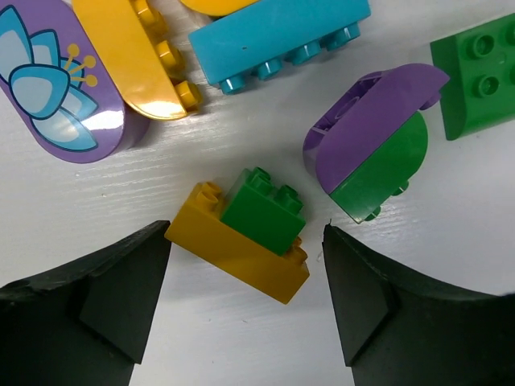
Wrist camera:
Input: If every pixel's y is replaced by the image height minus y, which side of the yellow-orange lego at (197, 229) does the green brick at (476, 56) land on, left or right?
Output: right
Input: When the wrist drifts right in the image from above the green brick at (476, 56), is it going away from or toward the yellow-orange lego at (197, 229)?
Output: away from
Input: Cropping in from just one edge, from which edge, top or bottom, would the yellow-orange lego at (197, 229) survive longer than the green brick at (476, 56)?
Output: top
